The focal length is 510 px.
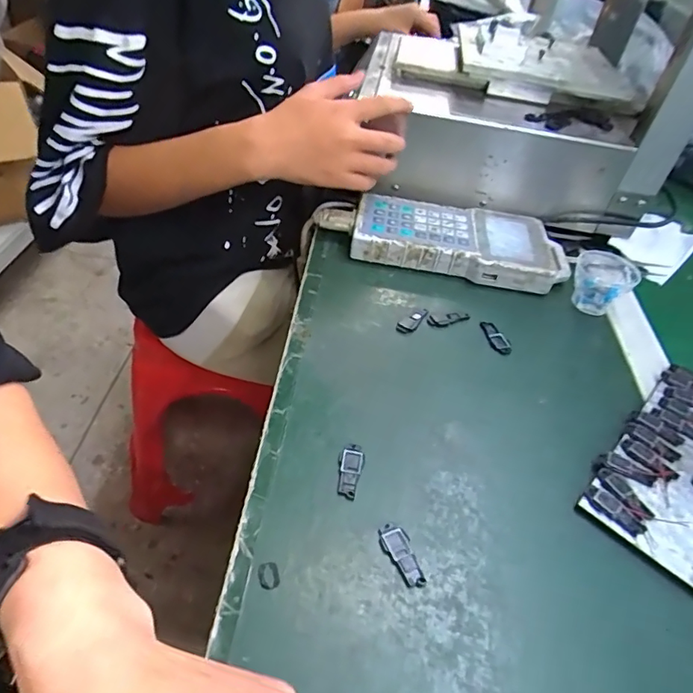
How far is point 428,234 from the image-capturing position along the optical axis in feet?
1.693

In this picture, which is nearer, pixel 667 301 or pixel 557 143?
pixel 557 143

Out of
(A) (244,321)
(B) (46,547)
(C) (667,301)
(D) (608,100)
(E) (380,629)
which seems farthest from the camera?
(C) (667,301)

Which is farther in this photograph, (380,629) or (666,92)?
(666,92)

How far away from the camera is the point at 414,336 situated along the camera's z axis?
44.9cm

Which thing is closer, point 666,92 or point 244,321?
point 666,92

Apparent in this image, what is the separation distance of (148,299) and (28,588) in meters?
0.531

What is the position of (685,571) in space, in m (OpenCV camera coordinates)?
(0.208, 0.139, 0.315)

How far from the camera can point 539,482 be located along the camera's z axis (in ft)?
1.161

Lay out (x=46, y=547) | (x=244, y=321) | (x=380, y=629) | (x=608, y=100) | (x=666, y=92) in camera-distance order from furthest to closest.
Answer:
(x=244, y=321), (x=608, y=100), (x=666, y=92), (x=380, y=629), (x=46, y=547)

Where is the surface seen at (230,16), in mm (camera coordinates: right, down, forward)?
(-113, -321, 499)

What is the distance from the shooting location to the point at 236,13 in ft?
1.632

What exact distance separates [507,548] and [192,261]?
492mm

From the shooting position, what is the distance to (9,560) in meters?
0.212

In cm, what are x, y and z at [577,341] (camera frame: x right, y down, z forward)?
(21.1, -0.4, 46.8)

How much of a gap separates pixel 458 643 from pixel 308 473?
0.429ft

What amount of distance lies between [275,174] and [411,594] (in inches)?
15.28

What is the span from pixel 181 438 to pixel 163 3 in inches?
36.03

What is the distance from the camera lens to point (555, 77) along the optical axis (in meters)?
0.540

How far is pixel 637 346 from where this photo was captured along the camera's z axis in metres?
0.518

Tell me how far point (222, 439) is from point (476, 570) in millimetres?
931

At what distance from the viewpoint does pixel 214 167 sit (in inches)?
19.49

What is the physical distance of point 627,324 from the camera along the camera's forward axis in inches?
20.32
